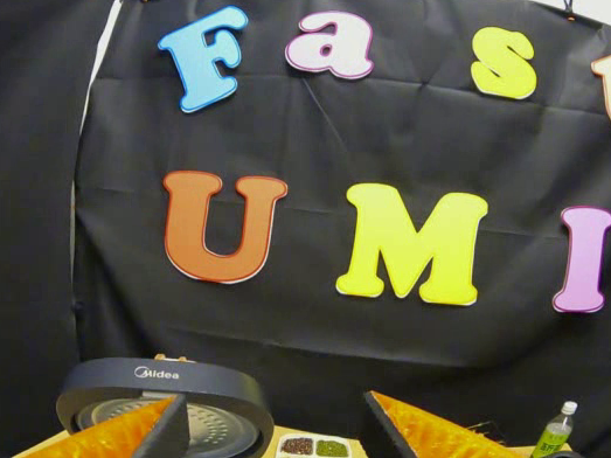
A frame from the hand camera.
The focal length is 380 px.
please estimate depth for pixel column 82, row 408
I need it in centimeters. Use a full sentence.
In this image, the depth of pixel column 82, row 408 is roughly 24.3 cm.
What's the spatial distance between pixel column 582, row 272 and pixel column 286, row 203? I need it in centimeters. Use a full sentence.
The direct distance between pixel column 582, row 272 and pixel column 286, row 203 works out to 71.4 cm.
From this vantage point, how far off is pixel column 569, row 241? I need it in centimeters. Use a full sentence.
The camera is separated from pixel column 569, row 241 by 70.1 cm.
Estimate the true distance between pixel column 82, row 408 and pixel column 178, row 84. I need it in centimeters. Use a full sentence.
The actual distance between pixel column 82, row 408 and pixel column 178, row 84 is close to 86.6 cm.
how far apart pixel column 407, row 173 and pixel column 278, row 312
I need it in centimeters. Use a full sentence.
The distance of pixel column 407, row 173 from pixel column 278, row 312 is about 45.2 cm.
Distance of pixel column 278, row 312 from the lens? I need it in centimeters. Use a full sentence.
Pixel column 278, row 312 appears at a camera distance of 82.1 cm.
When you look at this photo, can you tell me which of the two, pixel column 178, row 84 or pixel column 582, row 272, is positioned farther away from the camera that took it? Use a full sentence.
Out of pixel column 178, row 84 and pixel column 582, row 272, the one further from the camera is pixel column 178, row 84.
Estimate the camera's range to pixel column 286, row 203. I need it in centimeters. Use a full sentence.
In this image, the depth of pixel column 286, row 203 is roughly 82.0 cm.
